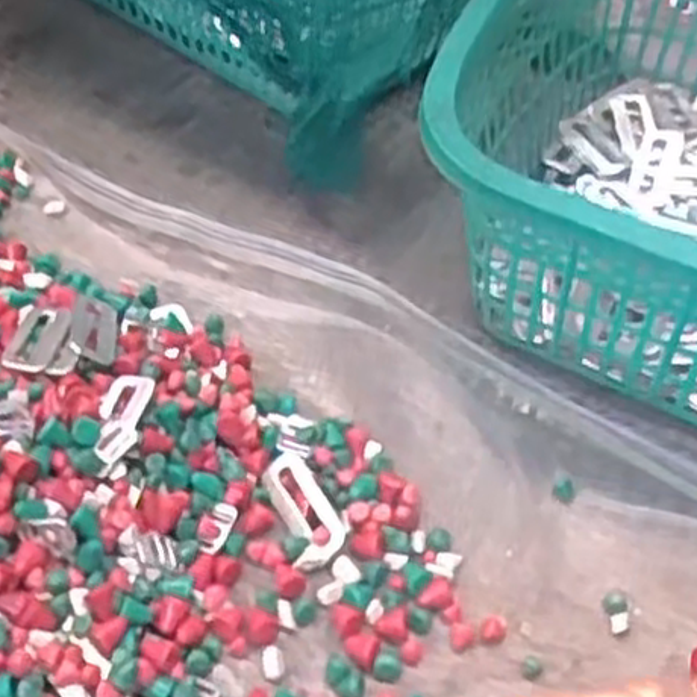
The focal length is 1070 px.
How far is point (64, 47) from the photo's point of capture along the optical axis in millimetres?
790

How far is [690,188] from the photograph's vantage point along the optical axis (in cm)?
72.4

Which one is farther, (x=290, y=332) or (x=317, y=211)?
(x=317, y=211)

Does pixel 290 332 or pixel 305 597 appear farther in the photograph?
pixel 290 332

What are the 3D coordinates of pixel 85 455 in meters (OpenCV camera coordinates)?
(-0.130, 0.052, 0.524)

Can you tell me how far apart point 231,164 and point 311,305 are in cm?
14.4

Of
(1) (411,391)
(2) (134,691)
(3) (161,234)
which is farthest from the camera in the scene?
(3) (161,234)

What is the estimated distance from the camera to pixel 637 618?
544 millimetres

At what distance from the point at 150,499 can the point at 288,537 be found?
0.073 metres

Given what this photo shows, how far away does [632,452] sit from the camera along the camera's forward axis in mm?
588

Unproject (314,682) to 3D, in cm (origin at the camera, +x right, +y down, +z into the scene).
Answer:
(-1.6, 15.6, 51.1)

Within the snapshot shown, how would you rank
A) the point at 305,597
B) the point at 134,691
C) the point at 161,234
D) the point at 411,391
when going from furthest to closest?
1. the point at 161,234
2. the point at 411,391
3. the point at 305,597
4. the point at 134,691

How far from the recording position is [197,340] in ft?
2.010

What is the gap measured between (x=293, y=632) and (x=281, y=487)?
7.6cm

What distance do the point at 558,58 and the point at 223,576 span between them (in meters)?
0.412

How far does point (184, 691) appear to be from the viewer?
0.493 m

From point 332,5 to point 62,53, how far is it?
24.9 cm

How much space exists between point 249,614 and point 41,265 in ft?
0.835

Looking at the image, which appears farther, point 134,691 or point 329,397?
point 329,397

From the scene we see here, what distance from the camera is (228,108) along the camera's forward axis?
0.766m

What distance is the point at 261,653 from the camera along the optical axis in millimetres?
515

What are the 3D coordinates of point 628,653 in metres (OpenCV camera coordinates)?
(0.134, 0.147, 0.534)

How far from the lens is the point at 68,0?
81.6 centimetres
